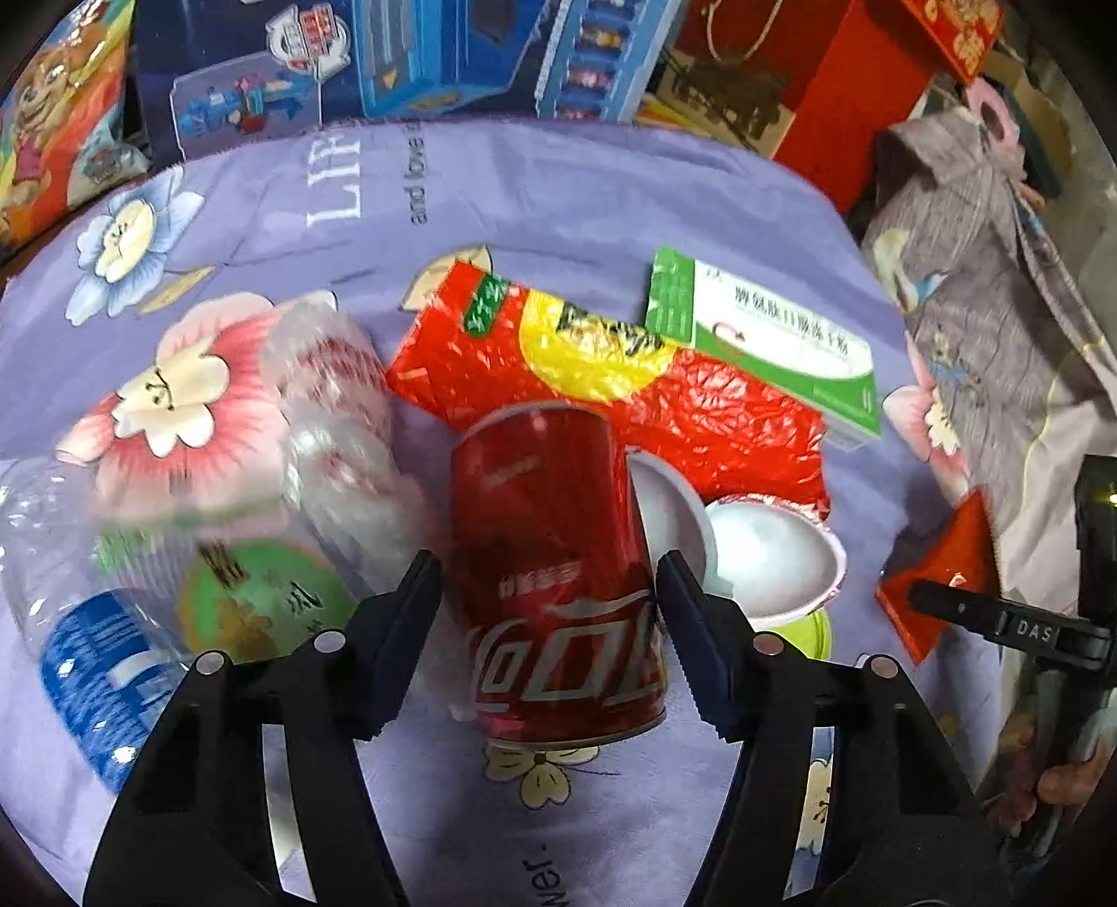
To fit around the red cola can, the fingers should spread 5.1 cm.
